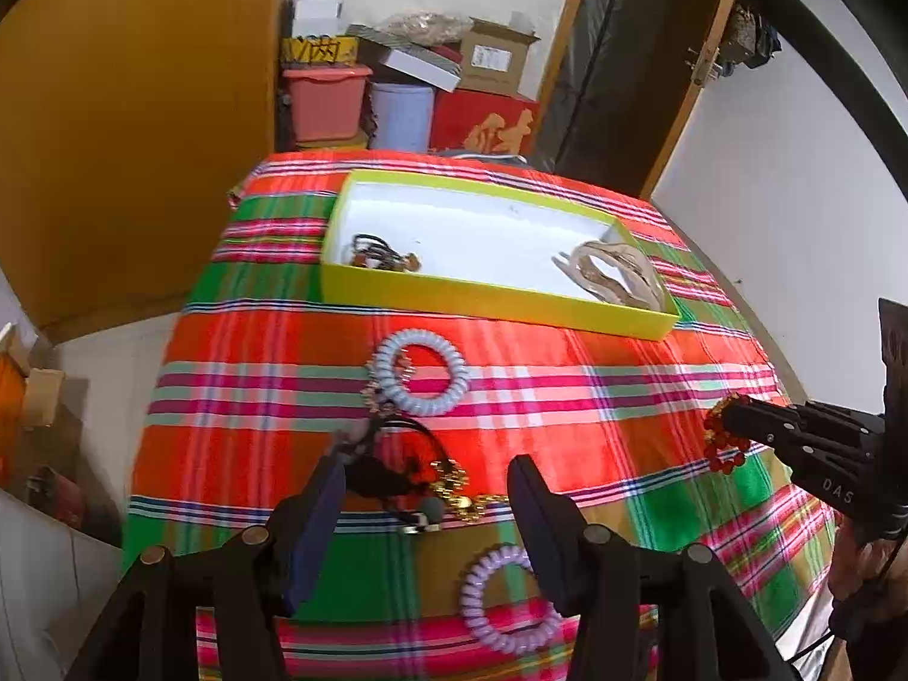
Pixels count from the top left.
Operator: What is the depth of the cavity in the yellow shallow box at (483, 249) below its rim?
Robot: 0.03 metres
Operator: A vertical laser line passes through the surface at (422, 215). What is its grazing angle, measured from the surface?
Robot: 89°
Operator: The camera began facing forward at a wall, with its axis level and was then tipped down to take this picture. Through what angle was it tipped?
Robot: 48°
